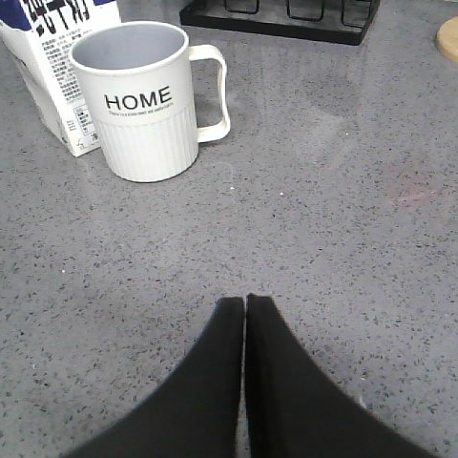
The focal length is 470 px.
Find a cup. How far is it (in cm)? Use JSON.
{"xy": [143, 114], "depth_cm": 33.7}
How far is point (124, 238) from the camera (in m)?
0.34
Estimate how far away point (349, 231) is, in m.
0.33
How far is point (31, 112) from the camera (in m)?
0.45
